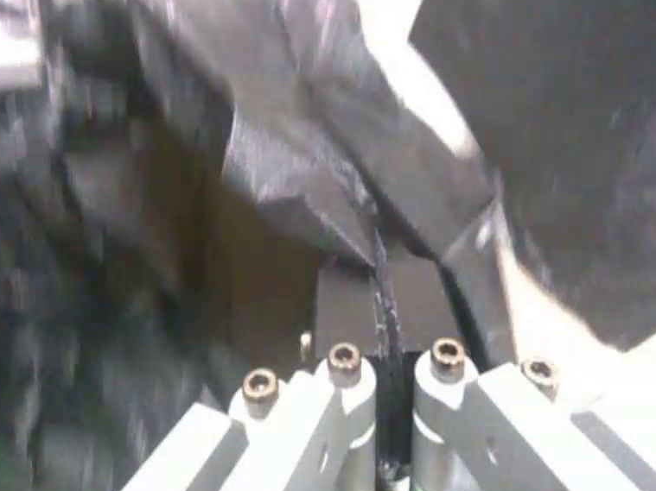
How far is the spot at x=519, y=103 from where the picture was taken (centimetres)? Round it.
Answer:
around 36 cm
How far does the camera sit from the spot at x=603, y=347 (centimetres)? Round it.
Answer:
around 39 cm
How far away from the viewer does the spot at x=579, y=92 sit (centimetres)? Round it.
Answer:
around 33 cm
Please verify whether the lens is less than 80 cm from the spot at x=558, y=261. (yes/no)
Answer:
yes
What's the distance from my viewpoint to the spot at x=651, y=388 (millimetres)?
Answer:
around 378 mm
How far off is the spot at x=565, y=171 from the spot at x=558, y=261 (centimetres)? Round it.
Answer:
around 7 cm
